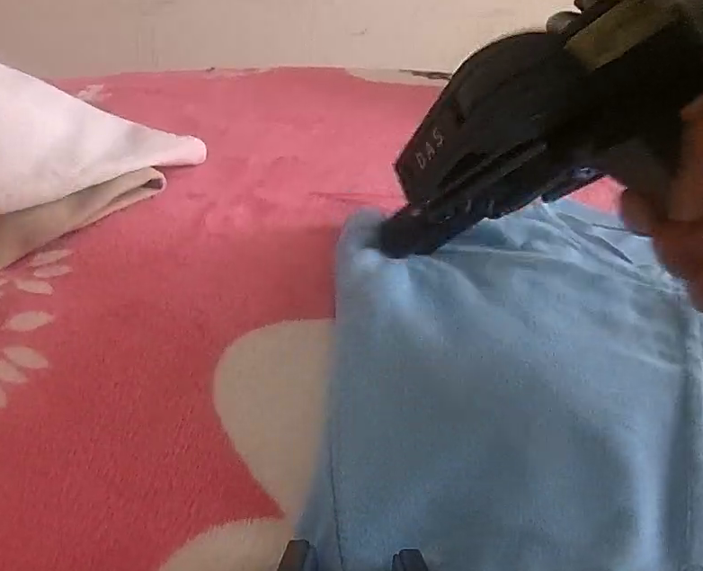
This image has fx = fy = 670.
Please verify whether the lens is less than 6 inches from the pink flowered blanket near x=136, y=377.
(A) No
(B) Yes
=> A
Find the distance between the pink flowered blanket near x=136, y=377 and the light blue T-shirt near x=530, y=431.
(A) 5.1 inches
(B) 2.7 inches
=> A
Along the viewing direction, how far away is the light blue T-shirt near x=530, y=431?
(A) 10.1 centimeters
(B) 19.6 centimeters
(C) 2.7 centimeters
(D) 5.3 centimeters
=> B
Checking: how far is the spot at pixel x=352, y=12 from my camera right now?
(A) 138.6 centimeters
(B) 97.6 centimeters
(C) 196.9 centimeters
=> A
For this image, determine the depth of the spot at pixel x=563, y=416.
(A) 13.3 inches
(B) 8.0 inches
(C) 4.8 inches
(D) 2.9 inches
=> B
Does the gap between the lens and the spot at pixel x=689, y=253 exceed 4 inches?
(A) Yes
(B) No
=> A
